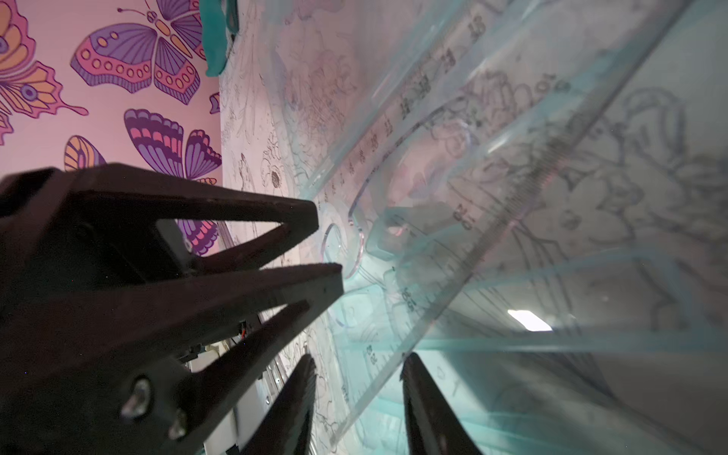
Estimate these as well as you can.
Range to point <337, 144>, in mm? roughly 154 millimetres
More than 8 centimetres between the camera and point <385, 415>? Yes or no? yes
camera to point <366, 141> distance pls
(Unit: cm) roughly 13.2 centimetres
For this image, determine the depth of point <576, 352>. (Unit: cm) roughly 6.7 centimetres
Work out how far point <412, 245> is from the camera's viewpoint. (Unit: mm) roughly 111 millimetres
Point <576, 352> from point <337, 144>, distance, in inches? roughly 5.3 inches
